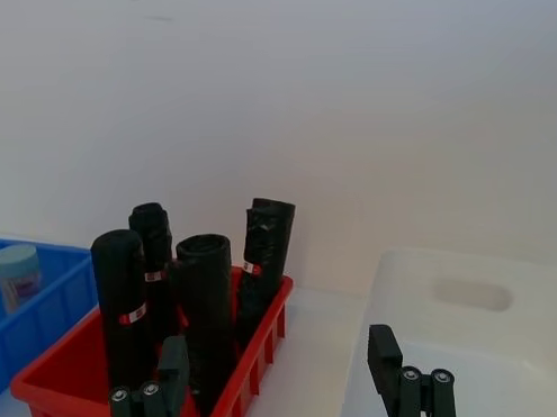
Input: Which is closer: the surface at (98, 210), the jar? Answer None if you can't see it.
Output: The jar.
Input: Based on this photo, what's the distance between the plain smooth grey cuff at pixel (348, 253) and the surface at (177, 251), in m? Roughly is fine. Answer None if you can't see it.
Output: None
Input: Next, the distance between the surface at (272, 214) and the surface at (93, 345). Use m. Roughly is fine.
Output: ~0.22 meters.
